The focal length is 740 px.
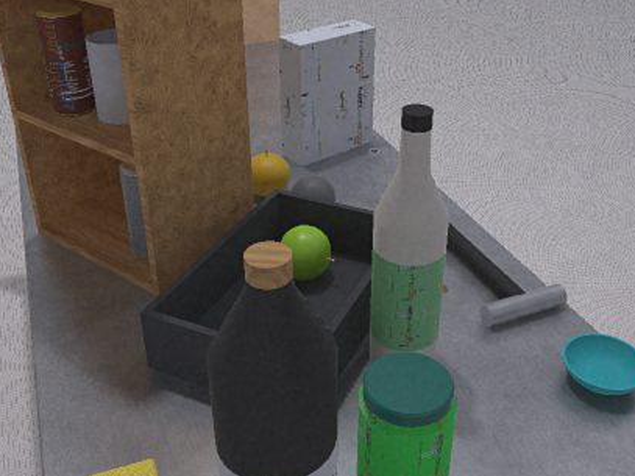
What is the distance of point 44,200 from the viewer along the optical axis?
1.05m

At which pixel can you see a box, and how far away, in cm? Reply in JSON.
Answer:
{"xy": [326, 89], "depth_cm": 120.3}

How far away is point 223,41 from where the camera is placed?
0.88 meters

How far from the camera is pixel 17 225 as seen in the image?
2.36m

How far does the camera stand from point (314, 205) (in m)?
0.99

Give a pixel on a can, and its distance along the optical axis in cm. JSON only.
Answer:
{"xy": [66, 58], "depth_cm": 89.9}

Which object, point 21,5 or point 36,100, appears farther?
point 36,100

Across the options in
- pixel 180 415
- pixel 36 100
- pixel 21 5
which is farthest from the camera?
pixel 36 100

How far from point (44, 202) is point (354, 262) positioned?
0.45m

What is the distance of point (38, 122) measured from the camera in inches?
37.11

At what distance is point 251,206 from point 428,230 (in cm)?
37.6

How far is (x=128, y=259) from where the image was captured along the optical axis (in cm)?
99.3

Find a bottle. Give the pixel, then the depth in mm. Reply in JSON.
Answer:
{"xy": [409, 248], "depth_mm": 721}

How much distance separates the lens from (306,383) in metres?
0.47

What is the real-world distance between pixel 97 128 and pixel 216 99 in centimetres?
15.1

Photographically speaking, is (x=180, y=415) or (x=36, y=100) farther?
(x=36, y=100)

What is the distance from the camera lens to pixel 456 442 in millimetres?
738

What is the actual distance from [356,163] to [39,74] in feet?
1.72

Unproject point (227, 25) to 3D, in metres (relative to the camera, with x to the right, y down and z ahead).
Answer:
(-0.109, -0.254, 0.872)

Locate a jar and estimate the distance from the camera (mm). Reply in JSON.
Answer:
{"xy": [404, 436], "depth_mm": 603}

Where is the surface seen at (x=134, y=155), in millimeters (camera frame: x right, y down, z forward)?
(-207, -94, 840)
